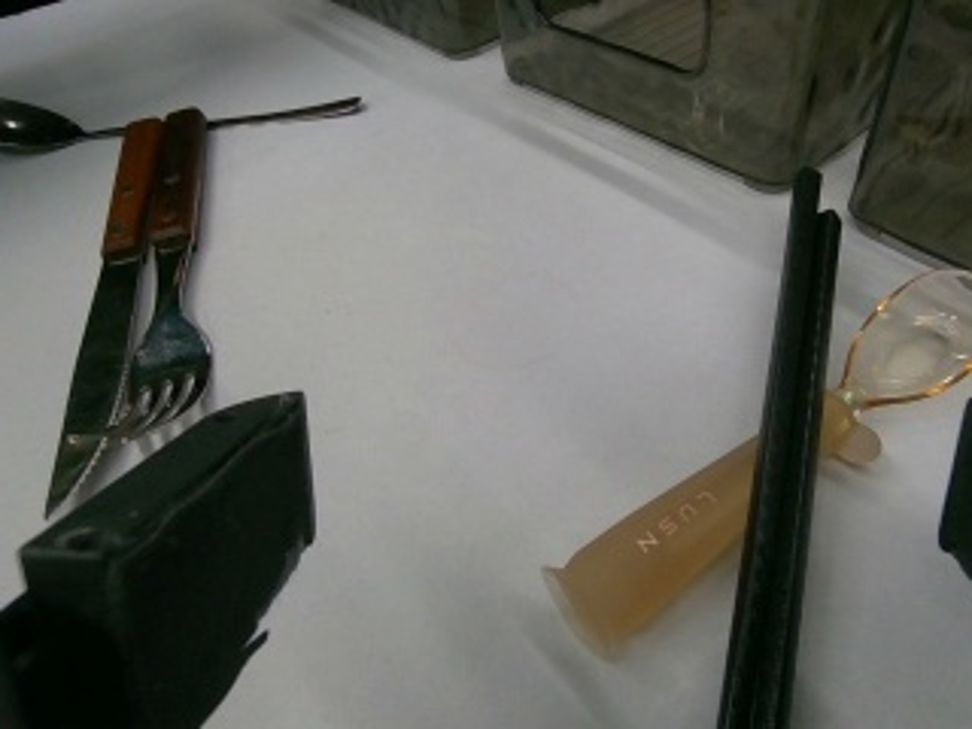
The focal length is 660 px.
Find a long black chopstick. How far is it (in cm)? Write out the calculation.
Position in the image: (776, 542)
Endpoints: (761, 448), (816, 456)
Apparent size = sqrt((816 - 761)^2 + (456 - 448)^2) = 56 px
Real size ≈ 1.1 cm
Depth = focal length * real size / apparent size = 660 * 1.1 / 56 = 13.0 cm
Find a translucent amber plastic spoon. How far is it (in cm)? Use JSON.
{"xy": [927, 335], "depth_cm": 16.9}
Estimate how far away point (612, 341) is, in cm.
18.3
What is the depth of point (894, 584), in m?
0.133
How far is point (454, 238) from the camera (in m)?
0.223
